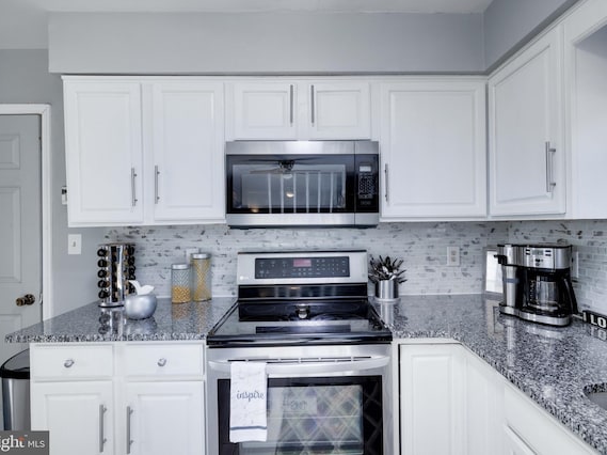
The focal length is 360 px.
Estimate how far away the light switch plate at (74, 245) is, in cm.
217.0
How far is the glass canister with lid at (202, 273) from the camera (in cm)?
208.0
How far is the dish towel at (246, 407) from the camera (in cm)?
141.6
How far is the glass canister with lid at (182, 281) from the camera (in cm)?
203.1
